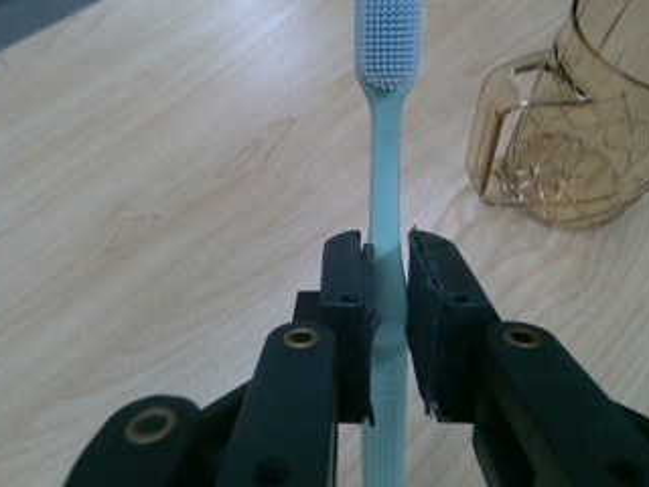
Q1. Distance of the toothbrush at (384,153) from the lens?
A1. ~10.4 centimetres

Q2. the depth at the surface at (556,264)?
A2. ~22.6 centimetres

Q3. what is distance of the surface at (191,171) to the camera
A3. ~25.9 centimetres

Q4. Assess if the surface at (380,118) is at a larger distance from the camera than the surface at (445,195).
A4. nope

Q5. I want to know how far the surface at (274,343) is from the camera.
A5. ~7.1 centimetres

Q6. So how far is the surface at (380,118) from the toothbrush at (384,153)?
A6. ~0.8 centimetres

